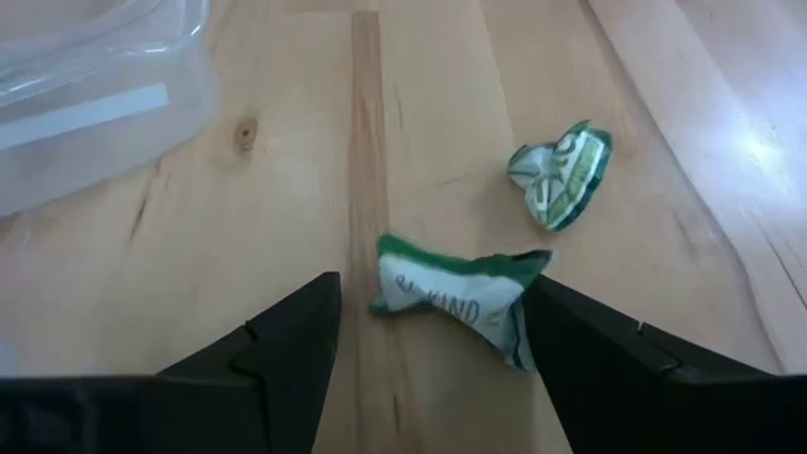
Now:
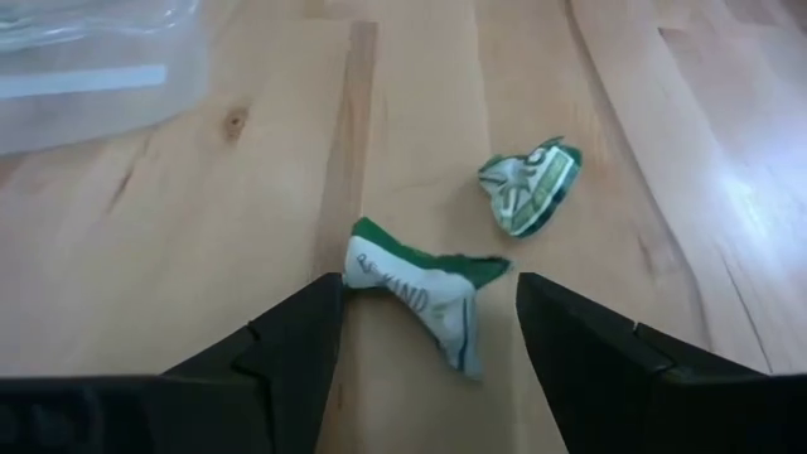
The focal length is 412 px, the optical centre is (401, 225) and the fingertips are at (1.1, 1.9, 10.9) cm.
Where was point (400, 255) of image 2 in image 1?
[436, 265]
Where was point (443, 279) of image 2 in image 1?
[490, 284]
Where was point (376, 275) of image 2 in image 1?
[419, 294]
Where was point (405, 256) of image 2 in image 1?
[442, 266]
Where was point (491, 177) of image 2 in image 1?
[522, 170]
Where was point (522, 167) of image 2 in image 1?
[552, 156]
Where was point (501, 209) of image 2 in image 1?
[535, 203]
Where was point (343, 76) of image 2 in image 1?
[351, 73]
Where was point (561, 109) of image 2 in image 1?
[581, 90]
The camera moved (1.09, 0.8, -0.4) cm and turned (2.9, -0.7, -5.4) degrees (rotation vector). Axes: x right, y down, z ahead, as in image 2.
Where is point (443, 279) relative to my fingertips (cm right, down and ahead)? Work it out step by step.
Same point in image 1: (490, 284)
Lens distortion: small
With the camera's turn undone = (490, 284) rotated by (-2.9, 0.7, 5.4) degrees = (489, 314)
Disparity in x = 489 - 443 = 46 px
Pixels from centre = 489 - 401 = 88 px
Depth = (focal length * move right - pixels from centre * move ahead) / disparity = (412 * 1.09 - 88 * (-0.4)) / 46 = (449.08 - (-35.2)) / 46 = 484.28 / 46 = 10.5 cm
Right of the camera = (x - centre x) * depth / focal length = (443 - 401) * 10.5 / 412 = 1.1 cm
Down from the camera = (y - centre y) * depth / focal length = (279 - 225) * 10.5 / 412 = 1.4 cm
From the fingertips = (right, down, depth) - fingertips = (1.1, 1.4, 10.5) - (1.1, 1.9, 10.9) = (0.0, -0.5, -0.4) cm
Between the fingers? yes
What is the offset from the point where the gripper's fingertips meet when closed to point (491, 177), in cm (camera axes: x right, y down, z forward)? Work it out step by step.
Same point in image 1: (522, 170)
Lens distortion: small
With the camera's turn undone = (522, 170) rotated by (-2.9, 0.7, 5.4) degrees = (531, 203)
Disparity in x = 531 - 491 = 40 px
Pixels from centre = 531 - 401 = 130 px
Depth = (focal length * move right - pixels from centre * move ahead) / disparity = (412 * 1.09 - 130 * (-0.4)) / 40 = (449.08 - (-52)) / 40 = 501.08 / 40 = 12.5 cm
Right of the camera = (x - centre x) * depth / focal length = (491 - 401) * 12.5 / 412 = 2.7 cm
Down from the camera = (y - centre y) * depth / focal length = (177 - 225) * 12.5 / 412 = -1.5 cm
From the fingertips = (right, down, depth) - fingertips = (2.7, -1.5, 12.5) - (1.1, 1.9, 10.9) = (1.6, -3.4, 1.6) cm
Between the fingers? no
